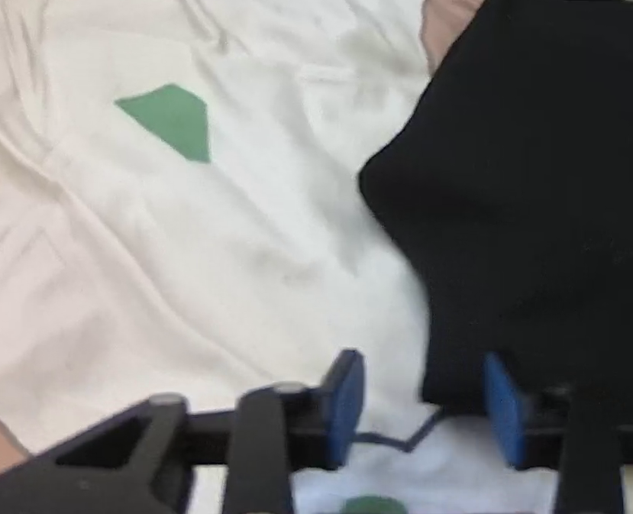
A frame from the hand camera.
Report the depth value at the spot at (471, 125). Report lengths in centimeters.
23
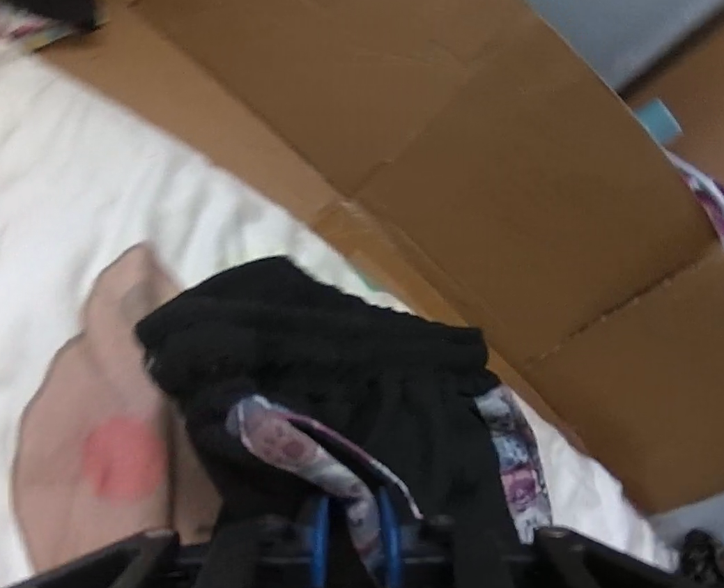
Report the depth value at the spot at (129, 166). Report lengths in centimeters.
28
